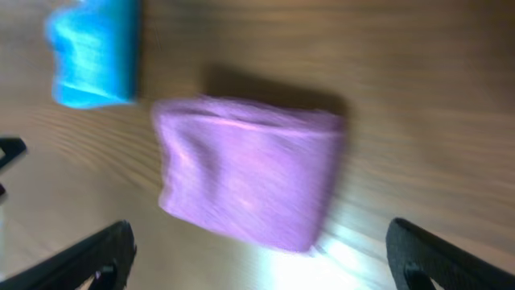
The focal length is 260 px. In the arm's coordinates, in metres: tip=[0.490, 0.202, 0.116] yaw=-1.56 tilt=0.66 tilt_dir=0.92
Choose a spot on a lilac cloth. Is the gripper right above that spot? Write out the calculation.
Lilac cloth: at (251, 160)
Spot straight below the gripper: (339, 184)
Gap right in the picture ~ -0.056 m
Gap up in the picture ~ 0.019 m
Picture right, in the arm's axes = (cos(yaw), sin(yaw)) = (cos(-1.56), sin(-1.56)) = (0.011, -1.000)
Picture up, in the arm's axes = (-sin(yaw), cos(yaw)) = (1.000, 0.011)
Move = gap right * picture right + gap up * picture up = -0.056 * (0.011, -1.000) + 0.019 * (1.000, 0.011) = (0.018, 0.056) m
New position = tip + move = (0.490, 0.202) + (0.018, 0.056) = (0.508, 0.258) m
Distance to move = sqrt(0.018**2 + 0.056**2) = 0.059 m
Lined up (within 0.02 m)? 0.059 >= 0.02, so no
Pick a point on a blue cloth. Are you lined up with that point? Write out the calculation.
Blue cloth: at (92, 28)
Spot straight below the gripper: (339, 184)
Gap right in the picture ~ -0.291 m
Gap up in the picture ~ 0.167 m
Picture right, in the arm's axes = (cos(yaw), sin(yaw)) = (cos(-1.56), sin(-1.56)) = (0.011, -1.000)
Picture up, in the arm's axes = (-sin(yaw), cos(yaw)) = (1.000, 0.011)
Move = gap right * picture right + gap up * picture up = -0.291 * (0.011, -1.000) + 0.167 * (1.000, 0.011) = (0.164, 0.293) m
New position = tip + move = (0.490, 0.202) + (0.164, 0.293) = (0.654, 0.495) m
Distance to move = sqrt(0.164**2 + 0.293**2) = 0.336 m
Lined up (within 0.02 m)? 0.336 >= 0.02, so no
